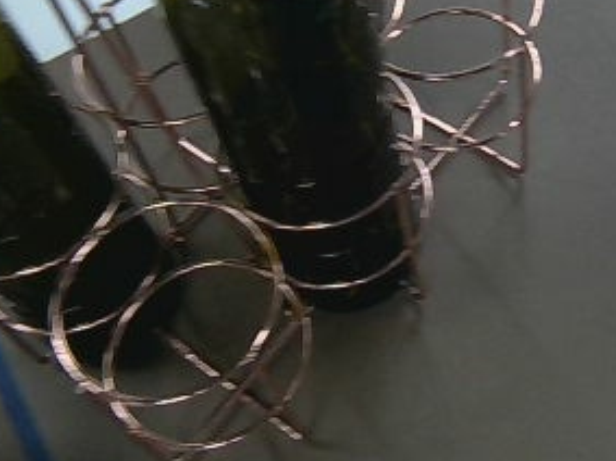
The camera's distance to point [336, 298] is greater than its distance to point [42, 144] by 9 cm.
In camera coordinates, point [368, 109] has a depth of 38 cm.
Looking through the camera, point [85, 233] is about 45 cm away.
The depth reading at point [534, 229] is 51 cm.
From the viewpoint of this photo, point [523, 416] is 47 cm away.
